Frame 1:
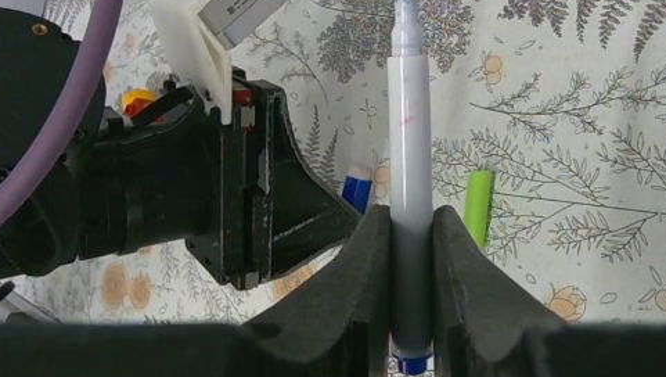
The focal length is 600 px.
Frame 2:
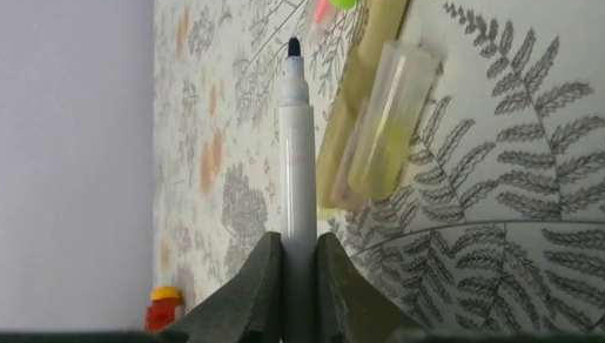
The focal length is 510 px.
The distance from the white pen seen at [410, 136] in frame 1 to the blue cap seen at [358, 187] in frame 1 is 24.2 centimetres.
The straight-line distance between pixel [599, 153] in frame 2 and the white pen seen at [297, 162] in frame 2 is 6.7 centimetres.
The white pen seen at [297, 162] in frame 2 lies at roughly 12.7 centimetres from the camera.
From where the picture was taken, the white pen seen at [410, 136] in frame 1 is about 12.7 centimetres away.
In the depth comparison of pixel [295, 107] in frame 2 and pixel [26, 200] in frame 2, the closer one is pixel [295, 107] in frame 2.
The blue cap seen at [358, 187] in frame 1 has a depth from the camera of 36.9 centimetres.
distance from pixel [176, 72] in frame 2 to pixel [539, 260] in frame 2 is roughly 47.2 centimetres
